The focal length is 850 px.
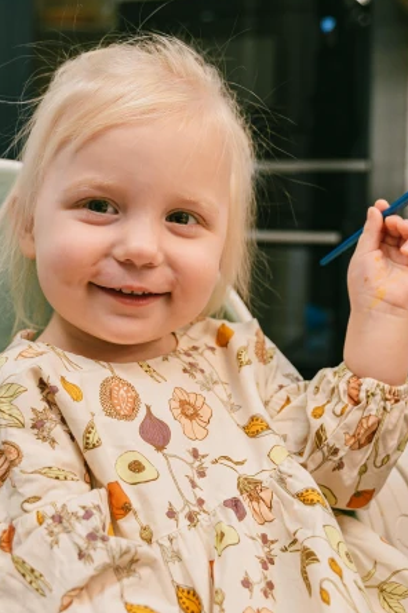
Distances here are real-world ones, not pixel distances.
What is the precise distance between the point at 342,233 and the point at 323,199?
0.28 feet

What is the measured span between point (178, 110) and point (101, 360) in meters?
0.25

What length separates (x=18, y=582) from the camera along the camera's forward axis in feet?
2.07

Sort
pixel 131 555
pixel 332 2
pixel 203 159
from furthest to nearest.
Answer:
pixel 332 2 > pixel 203 159 > pixel 131 555

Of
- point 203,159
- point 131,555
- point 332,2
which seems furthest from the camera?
point 332,2

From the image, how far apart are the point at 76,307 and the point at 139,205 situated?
4.3 inches

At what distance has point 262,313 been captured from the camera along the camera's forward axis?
75.4 inches

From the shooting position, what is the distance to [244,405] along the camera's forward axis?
2.85ft

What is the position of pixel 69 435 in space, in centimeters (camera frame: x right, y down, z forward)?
(-12, 11, 74)

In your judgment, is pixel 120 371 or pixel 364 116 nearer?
pixel 120 371

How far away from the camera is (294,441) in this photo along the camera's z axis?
0.86 meters

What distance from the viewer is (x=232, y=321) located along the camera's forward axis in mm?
1009

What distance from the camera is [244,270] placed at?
1078mm

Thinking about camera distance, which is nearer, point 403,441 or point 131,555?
point 131,555

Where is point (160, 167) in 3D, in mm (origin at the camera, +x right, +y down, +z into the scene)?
(-38, -122, 743)

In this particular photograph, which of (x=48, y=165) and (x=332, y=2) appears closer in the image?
(x=48, y=165)

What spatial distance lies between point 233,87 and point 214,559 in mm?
1297

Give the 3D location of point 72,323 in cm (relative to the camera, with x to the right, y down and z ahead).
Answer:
(-12, 2, 80)

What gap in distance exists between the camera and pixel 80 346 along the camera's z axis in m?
0.83

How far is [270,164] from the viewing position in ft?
6.05

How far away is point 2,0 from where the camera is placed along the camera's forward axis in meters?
2.27

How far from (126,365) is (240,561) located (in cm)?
21

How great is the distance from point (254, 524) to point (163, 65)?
434mm
